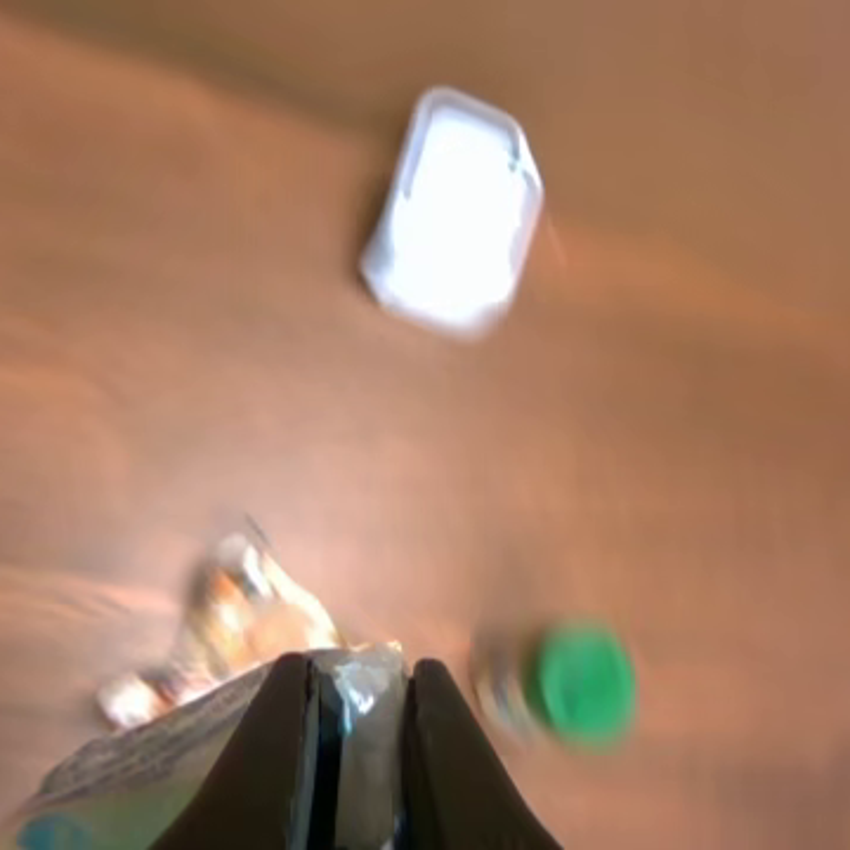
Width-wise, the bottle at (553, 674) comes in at 6 centimeters.
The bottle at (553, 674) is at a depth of 45 centimeters.
